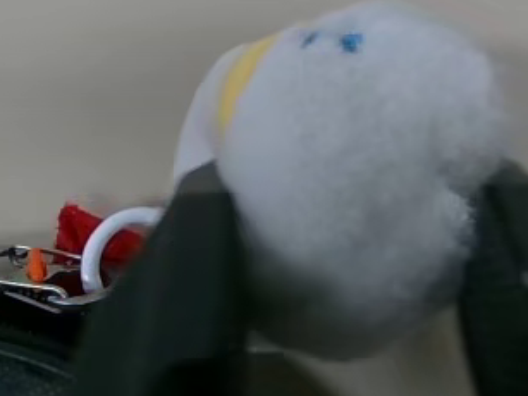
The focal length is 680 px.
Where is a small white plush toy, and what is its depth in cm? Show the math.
Location: (349, 126)
Edge pixels: (284, 31), (434, 310)
Apparent span = √((434 − 284)² + (310 − 31)²) = 317 px
Real span ≈ 3.8 cm
Depth = focal length × real span ÷ apparent span = 680 × 3.8 ÷ 317 = 8.2 cm
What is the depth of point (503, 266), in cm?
7.0
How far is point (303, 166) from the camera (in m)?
0.074
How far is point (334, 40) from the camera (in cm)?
8.1
